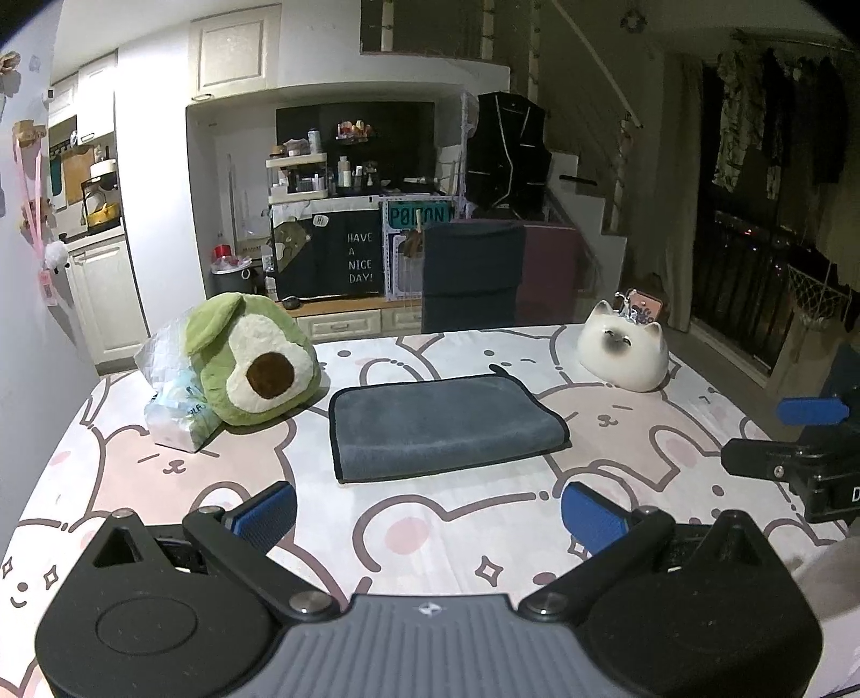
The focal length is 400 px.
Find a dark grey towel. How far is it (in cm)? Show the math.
Pixel: (392, 430)
Opposite edges: (331, 439), (545, 407)
Size in the image = sqrt((545 - 331)^2 + (439 - 407)^2) = 216 px
Physical size ≈ 29.6 cm
Distance = focal length * physical size / size in the image = 400 * 29.6 / 216 = 54.8 cm
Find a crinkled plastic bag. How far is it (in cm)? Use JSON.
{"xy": [180, 417], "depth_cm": 45.8}
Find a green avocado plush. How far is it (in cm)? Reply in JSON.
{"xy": [255, 364], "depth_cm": 50.8}
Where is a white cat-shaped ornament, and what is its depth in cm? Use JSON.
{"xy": [625, 352], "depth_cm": 61.1}
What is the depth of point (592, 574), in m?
0.07
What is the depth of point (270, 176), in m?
1.90
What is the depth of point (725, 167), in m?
1.45
